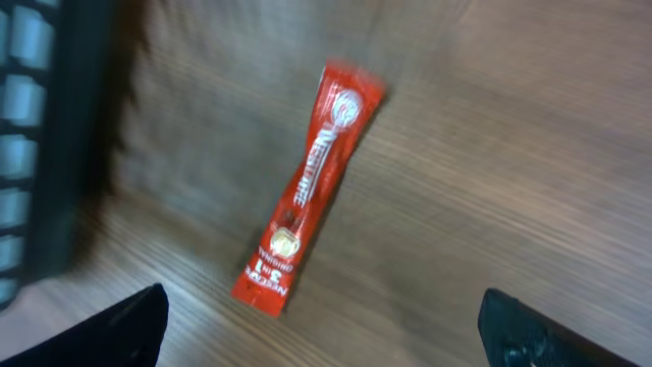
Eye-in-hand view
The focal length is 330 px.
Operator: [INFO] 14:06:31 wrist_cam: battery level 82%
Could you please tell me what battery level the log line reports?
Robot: The log line reports a battery level of 82%.
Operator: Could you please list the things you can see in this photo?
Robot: There is a slim red sachet on a wooden surface, a dark object with a grid of pale squares at the left edge, and two black gripper fingers.
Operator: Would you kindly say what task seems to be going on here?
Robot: Picking up a red sachet, it seems.
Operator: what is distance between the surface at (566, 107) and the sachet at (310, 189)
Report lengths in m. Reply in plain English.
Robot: From the surface at (566, 107) to the sachet at (310, 189) it is 0.130 m.
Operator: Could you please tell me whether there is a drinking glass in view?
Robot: No, there isn't.
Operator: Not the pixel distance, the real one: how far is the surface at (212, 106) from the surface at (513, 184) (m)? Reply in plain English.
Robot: From the surface at (212, 106) to the surface at (513, 184) it is 0.180 m.
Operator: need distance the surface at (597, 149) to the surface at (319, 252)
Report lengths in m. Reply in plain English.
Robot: The segment joining the surface at (597, 149) and the surface at (319, 252) has a length of 0.150 m.
